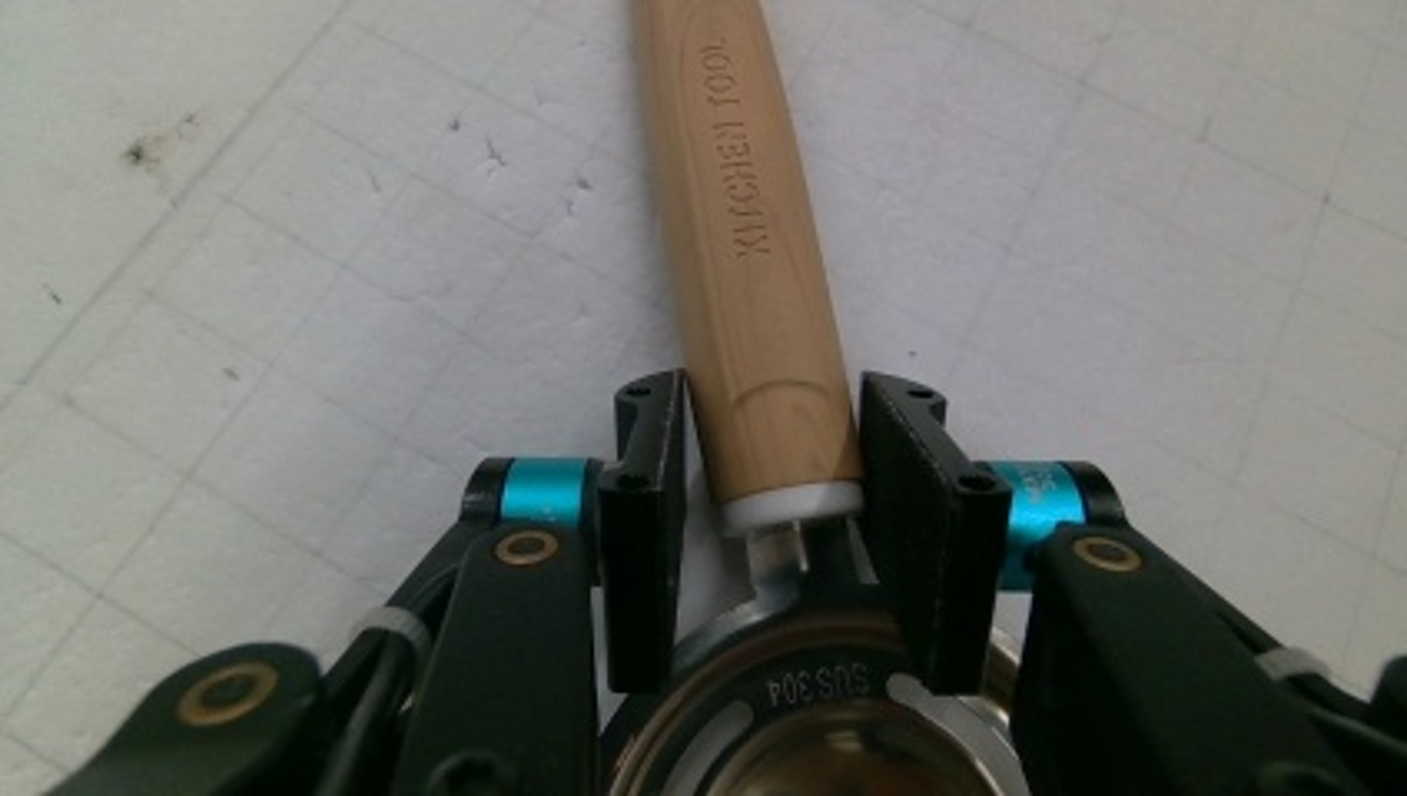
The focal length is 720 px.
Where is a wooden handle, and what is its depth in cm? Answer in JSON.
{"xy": [764, 366], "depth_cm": 8.4}
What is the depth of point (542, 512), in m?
0.07
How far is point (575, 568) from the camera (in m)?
0.06
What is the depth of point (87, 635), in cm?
10.1
